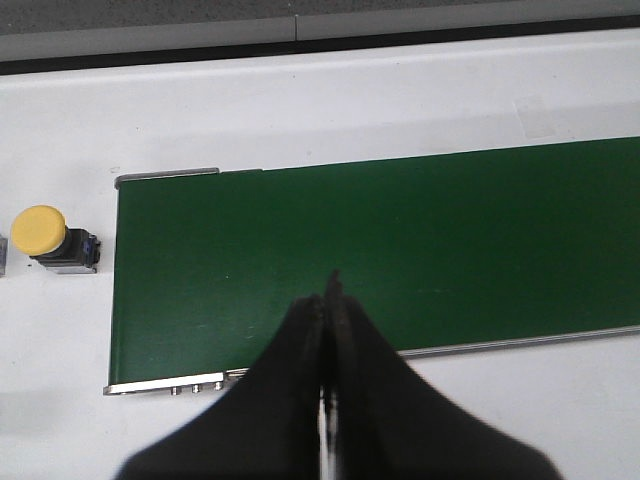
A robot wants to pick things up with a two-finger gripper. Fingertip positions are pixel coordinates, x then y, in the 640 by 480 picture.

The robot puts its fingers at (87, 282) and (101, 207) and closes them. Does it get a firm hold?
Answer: No

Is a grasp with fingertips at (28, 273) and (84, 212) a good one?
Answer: Yes

